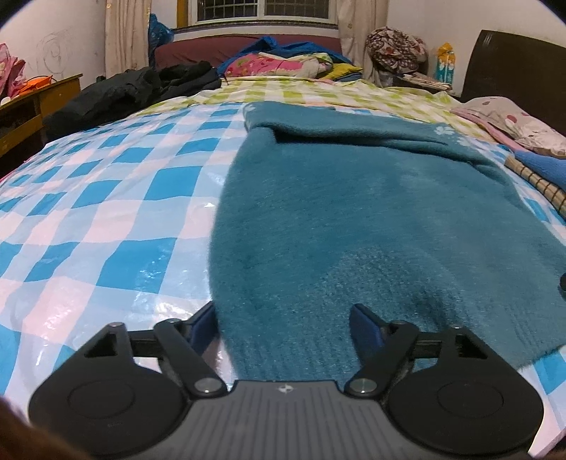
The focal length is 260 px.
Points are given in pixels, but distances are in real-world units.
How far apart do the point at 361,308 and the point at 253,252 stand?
8.3 centimetres

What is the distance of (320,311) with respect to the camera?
148 millimetres

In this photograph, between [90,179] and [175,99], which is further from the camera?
[175,99]

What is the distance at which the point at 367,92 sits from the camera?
925mm

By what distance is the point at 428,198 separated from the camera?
0.249m

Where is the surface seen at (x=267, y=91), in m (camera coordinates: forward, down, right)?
(0.713, -0.476, -0.058)

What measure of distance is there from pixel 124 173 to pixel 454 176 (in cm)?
43.8

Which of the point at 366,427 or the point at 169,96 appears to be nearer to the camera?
the point at 366,427

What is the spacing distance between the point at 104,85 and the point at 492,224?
0.956 meters

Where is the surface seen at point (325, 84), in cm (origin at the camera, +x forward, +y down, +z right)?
(99.3, -70.7, 17.0)

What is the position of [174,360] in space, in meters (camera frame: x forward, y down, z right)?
(0.069, 0.034, -0.034)

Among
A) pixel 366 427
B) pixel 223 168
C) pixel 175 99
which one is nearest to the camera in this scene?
pixel 366 427

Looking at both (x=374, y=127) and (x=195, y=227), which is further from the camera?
(x=374, y=127)

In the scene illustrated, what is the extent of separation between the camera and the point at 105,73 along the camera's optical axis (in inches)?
61.00

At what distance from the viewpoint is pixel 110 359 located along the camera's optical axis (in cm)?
6.1

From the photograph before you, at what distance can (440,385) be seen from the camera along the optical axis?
53 mm

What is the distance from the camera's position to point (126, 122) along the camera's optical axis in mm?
552

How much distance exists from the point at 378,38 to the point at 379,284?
85.81 inches

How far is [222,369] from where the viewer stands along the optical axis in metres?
0.125

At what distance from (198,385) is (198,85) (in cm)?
101.3

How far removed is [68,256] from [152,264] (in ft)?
0.322

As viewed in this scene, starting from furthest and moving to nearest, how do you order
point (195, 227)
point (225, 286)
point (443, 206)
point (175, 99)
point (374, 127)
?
point (175, 99) > point (374, 127) > point (443, 206) > point (195, 227) > point (225, 286)

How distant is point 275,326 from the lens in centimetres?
14.0
